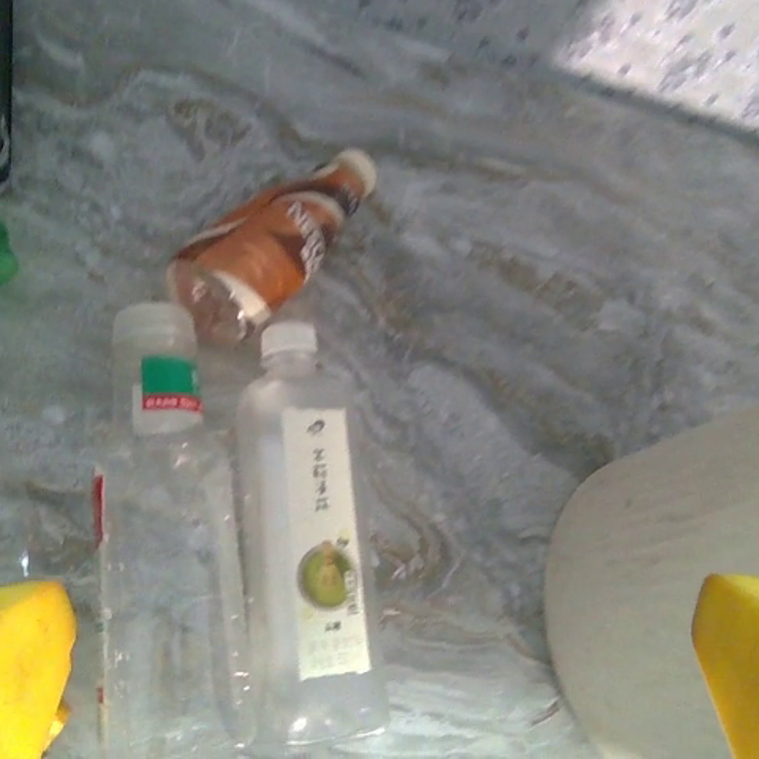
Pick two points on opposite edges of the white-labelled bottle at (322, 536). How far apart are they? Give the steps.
Real size ≈ 6.1 cm
Endpoints: (243, 540), (368, 534)
Size in pixels = √((368 − 243)² + (540 − 534)²) = 125 px
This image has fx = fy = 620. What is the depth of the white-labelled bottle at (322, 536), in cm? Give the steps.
Depth = focal length × real size / size in pixels = 620 × 6.1 / 125 = 30.3 cm
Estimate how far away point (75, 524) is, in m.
0.307
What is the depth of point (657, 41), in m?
0.561
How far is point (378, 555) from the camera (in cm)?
35.8
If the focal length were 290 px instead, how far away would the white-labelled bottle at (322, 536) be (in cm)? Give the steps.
Depth = focal length × real size / size in pixels = 290 × 6.1 / 125 = 14.2 cm
